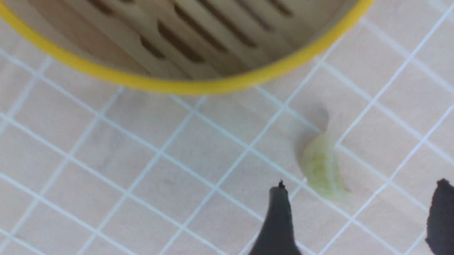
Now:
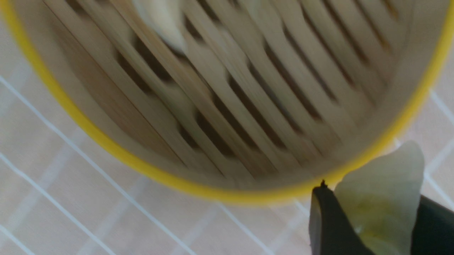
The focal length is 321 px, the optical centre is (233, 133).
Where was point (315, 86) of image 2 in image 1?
out of view
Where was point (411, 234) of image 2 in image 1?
on the gripper
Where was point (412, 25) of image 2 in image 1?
out of view
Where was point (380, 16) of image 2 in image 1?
out of view
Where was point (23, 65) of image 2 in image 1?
out of view
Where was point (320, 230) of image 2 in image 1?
on the gripper
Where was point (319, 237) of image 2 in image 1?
on the gripper
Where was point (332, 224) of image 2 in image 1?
on the gripper
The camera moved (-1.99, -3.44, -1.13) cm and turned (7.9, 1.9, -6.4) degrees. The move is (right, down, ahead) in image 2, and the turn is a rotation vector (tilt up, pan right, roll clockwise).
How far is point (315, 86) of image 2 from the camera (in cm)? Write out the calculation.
Match in image 1: out of view, so can't triangulate
Estimated depth ≈ 21.7 cm
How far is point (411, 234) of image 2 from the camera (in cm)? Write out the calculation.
Match in image 1: it moves with the camera, so can't triangulate
Estimated depth ≈ 9.1 cm
